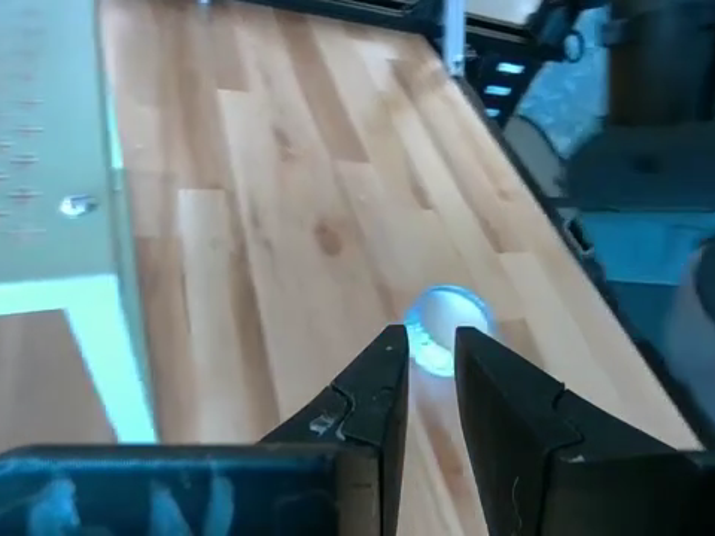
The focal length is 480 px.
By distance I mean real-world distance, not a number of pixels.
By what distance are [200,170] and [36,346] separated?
0.602ft

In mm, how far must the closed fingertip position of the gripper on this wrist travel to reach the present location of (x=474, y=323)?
237

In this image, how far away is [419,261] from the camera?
403 mm

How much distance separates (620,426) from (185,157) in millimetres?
407

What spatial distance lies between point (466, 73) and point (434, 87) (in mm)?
203

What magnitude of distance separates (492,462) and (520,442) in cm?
1.5

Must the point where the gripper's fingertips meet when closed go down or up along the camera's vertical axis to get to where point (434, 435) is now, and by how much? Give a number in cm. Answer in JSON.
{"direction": "down", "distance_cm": 8.6}

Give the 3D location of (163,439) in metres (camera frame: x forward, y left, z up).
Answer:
(0.262, 0.102, -0.091)

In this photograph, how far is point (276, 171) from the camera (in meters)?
0.430

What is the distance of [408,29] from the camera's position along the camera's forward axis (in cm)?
71.5

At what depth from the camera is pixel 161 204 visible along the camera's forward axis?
0.370 meters

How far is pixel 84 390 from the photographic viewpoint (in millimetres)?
269

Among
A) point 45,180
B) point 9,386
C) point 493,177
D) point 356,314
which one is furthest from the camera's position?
point 493,177

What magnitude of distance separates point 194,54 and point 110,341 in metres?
0.435

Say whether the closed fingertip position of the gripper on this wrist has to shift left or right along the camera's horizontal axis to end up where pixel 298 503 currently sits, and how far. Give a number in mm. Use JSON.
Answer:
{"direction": "left", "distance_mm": 23}

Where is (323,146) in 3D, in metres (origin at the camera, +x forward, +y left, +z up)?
(0.472, 0.032, 0.117)

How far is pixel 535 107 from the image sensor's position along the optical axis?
2.569m

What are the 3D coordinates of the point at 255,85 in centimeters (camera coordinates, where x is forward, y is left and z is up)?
(51.0, 10.5, 18.9)

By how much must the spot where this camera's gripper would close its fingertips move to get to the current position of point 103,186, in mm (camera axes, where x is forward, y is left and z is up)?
(57, 102, 47)

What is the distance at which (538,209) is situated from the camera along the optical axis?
19.78 inches

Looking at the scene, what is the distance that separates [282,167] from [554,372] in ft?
0.939

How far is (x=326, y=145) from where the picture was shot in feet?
1.558

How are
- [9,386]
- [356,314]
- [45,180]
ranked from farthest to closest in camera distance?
[356,314] > [9,386] > [45,180]

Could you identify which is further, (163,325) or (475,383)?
(163,325)

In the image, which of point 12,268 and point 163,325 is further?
point 163,325

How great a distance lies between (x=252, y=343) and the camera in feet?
1.028

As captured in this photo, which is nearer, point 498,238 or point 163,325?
point 163,325
